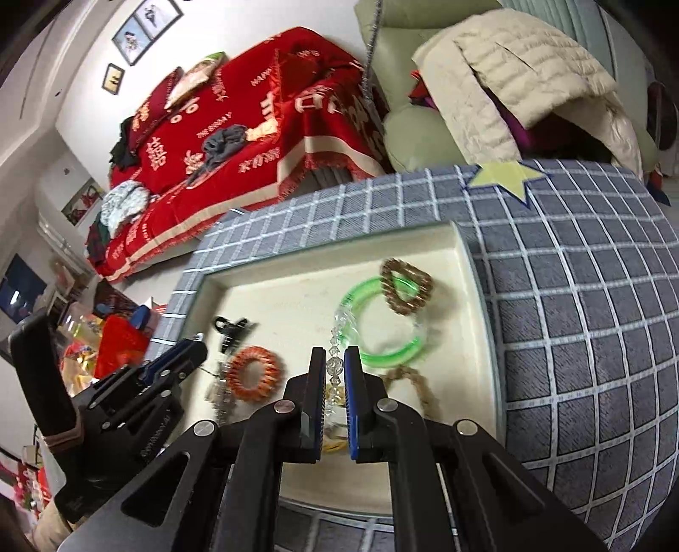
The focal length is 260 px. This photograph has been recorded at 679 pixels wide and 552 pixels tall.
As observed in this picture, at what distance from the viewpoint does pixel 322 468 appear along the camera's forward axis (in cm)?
15.3

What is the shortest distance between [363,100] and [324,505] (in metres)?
1.20

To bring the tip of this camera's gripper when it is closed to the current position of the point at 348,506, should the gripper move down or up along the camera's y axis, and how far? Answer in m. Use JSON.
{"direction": "down", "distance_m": 0.108}

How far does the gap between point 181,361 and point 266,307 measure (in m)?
0.11

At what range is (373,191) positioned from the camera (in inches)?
12.33

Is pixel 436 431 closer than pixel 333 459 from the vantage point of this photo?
Yes

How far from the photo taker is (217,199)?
1025 millimetres

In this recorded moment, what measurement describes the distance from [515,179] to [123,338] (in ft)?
2.52

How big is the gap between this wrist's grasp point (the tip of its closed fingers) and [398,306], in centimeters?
7.7

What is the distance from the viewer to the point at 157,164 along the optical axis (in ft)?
4.98

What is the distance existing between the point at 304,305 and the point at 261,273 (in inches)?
2.81

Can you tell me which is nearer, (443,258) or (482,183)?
(443,258)

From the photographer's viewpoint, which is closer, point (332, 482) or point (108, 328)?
point (332, 482)

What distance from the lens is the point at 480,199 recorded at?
24.0 cm

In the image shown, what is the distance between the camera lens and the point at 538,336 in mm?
144

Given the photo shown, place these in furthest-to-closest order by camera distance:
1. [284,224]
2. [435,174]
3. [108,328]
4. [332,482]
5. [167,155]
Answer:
[167,155] → [108,328] → [284,224] → [435,174] → [332,482]

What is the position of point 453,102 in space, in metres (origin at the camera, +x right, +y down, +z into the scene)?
(0.264, -0.408, 0.412)

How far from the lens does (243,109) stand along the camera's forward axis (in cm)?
116.9

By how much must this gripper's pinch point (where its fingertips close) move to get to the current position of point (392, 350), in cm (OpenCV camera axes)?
(4.4, 0.8, 5.9)

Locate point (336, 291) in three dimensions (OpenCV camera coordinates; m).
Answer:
(0.004, 0.001, 0.241)

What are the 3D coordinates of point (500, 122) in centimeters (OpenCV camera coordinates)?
(31.6, -31.5, 33.7)

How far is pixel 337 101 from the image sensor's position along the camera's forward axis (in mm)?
653

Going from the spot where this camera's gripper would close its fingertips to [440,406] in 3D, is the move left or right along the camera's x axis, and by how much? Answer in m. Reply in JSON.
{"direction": "right", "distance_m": 0.071}

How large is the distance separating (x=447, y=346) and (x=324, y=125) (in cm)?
75.8

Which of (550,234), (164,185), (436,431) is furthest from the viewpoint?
(164,185)

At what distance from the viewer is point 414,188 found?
28.7 centimetres

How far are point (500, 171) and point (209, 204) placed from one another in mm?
1138
